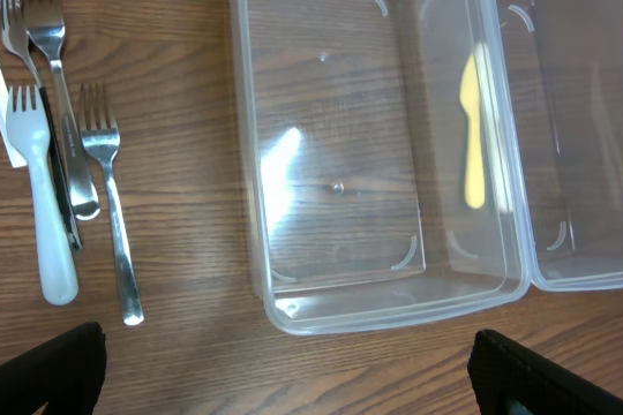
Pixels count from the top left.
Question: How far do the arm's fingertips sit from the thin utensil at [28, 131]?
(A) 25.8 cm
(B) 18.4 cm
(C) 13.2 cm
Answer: (A) 25.8 cm

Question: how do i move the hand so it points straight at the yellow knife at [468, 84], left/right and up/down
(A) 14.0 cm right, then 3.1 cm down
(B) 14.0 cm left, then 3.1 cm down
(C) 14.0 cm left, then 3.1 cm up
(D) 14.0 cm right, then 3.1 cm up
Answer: (D) 14.0 cm right, then 3.1 cm up

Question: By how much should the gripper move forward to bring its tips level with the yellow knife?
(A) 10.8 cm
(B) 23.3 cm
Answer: (B) 23.3 cm

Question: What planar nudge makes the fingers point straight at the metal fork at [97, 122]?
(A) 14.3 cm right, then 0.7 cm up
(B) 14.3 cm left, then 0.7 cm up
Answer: (B) 14.3 cm left, then 0.7 cm up

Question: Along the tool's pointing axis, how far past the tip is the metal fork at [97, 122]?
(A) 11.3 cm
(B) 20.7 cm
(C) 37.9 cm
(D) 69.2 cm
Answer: (B) 20.7 cm

